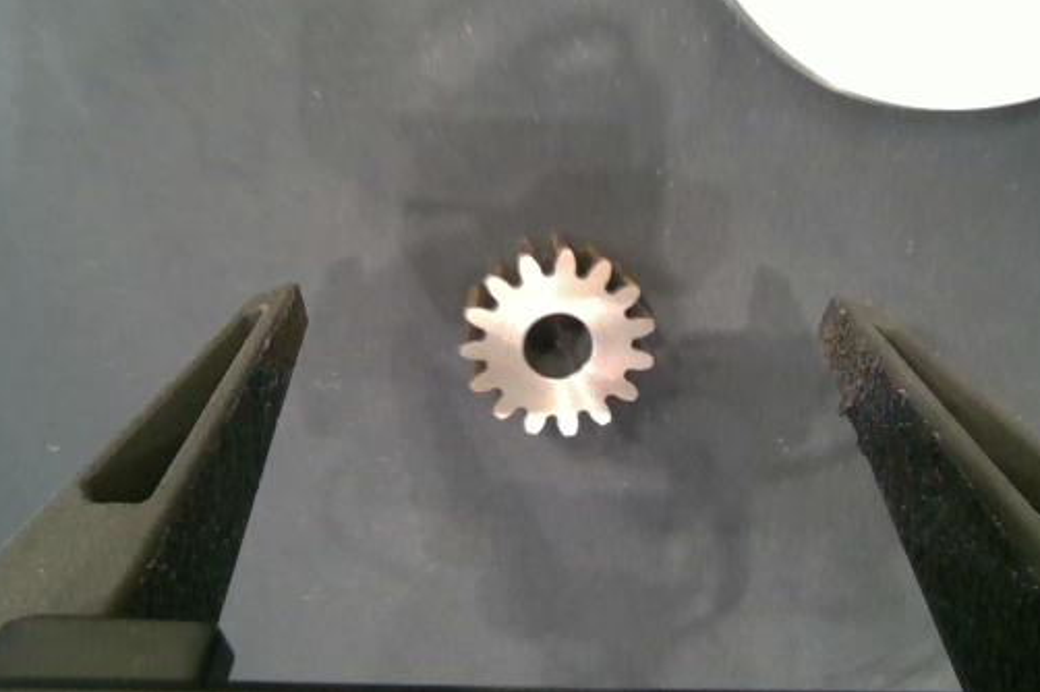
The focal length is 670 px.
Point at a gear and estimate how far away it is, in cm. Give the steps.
Location: (560, 324)
Opposite edges: (500, 390), (627, 280)
Size in pixels = sqrt((627 - 500)^2 + (390 - 280)^2) = 168 px
Physical size ≈ 3.6 cm
Distance = focal length * physical size / size in pixels = 670 * 3.6 / 168 = 14.4 cm
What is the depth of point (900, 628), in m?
0.195
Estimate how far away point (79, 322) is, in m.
0.165
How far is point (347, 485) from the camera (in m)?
0.180
